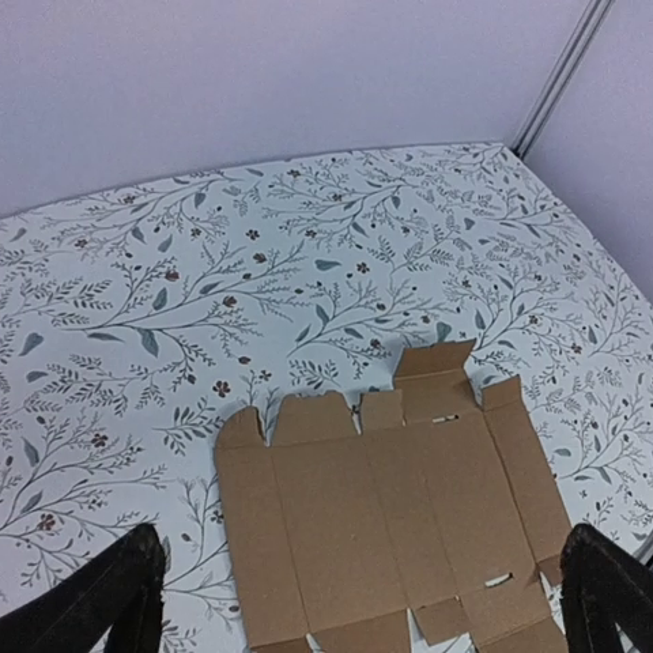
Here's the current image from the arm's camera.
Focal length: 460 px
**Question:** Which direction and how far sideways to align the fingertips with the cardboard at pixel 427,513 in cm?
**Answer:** right 6.1 cm

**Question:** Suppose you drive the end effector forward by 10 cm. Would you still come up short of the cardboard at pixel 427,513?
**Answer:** yes

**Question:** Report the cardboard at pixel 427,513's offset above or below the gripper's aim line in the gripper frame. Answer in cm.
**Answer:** down 24.9 cm

